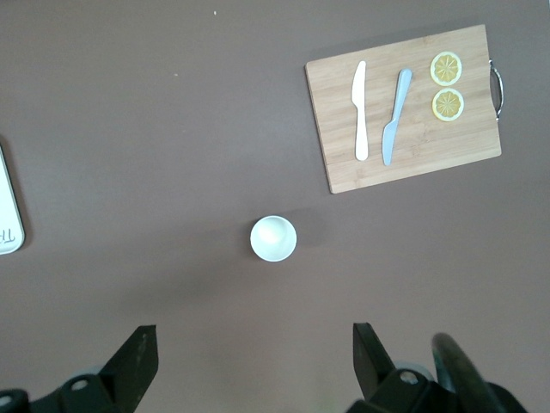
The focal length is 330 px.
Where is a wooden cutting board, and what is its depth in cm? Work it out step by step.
Pixel: (430, 144)
Edge pixels: (318, 128), (490, 91)
Apparent size = √((490 − 318)² + (128 − 91)²) = 176 px
Physical size ≈ 33.4 cm
Depth = focal length × physical size / apparent size = 330 × 33.4 / 176 = 62.6 cm
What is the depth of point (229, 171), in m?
0.616
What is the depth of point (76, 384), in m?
0.103
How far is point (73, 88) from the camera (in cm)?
58.6
